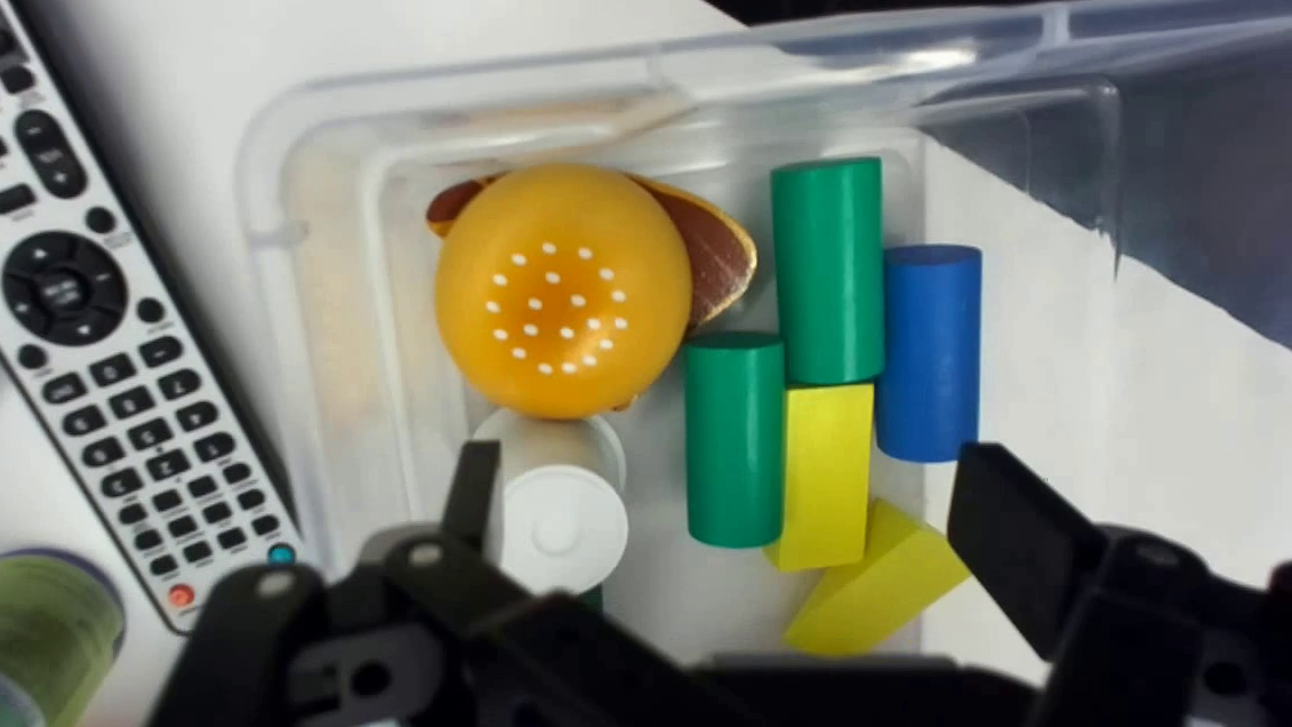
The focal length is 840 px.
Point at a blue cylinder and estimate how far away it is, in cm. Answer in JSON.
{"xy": [930, 353], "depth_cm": 23.8}
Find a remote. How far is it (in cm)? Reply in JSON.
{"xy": [64, 289], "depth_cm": 20.8}
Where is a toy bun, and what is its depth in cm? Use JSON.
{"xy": [561, 296], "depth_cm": 21.0}
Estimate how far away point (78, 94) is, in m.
0.21
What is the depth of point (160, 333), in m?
0.22
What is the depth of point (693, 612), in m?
0.28
